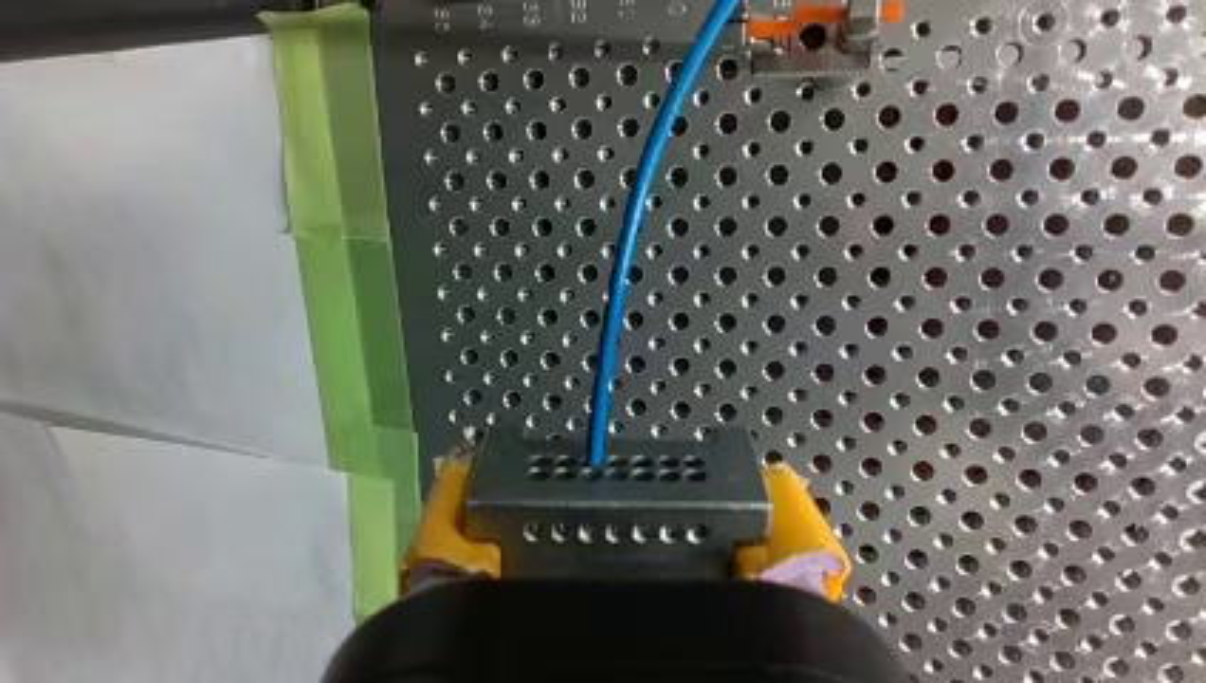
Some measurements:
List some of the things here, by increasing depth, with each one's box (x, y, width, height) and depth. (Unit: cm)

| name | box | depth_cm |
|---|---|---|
| green tape | [262, 3, 159, 615] | 39.6 |
| white paper sheet | [0, 37, 327, 427] | 44.0 |
| white paper sheet | [0, 415, 353, 268] | 51.4 |

